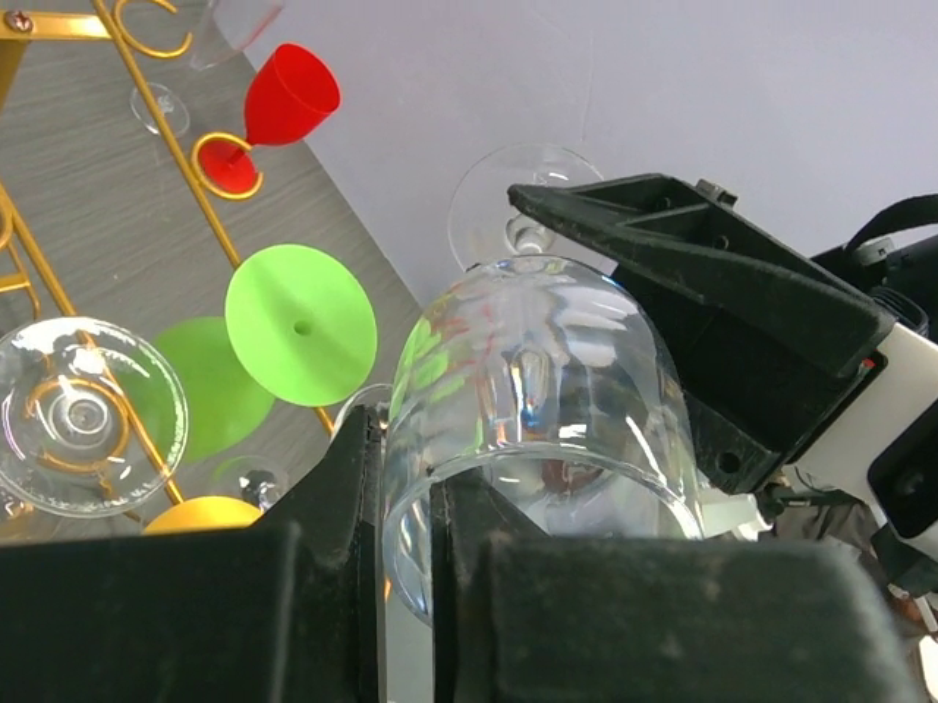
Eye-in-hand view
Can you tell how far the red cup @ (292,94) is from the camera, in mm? approx. 625 mm
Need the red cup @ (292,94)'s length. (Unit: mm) approx. 117 mm
